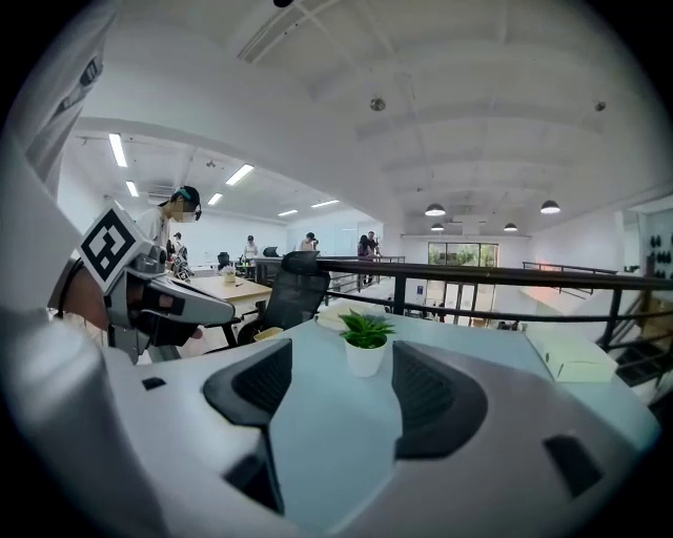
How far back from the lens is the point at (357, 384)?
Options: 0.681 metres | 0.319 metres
0.319 metres
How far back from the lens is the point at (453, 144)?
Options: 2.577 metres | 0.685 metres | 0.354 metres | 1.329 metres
2.577 metres
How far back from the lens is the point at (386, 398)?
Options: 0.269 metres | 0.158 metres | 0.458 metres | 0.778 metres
0.269 metres
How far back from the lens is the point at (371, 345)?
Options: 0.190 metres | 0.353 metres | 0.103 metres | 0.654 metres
0.353 metres
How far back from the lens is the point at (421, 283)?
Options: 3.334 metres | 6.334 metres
6.334 metres
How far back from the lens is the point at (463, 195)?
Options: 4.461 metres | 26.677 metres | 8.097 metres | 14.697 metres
4.461 metres
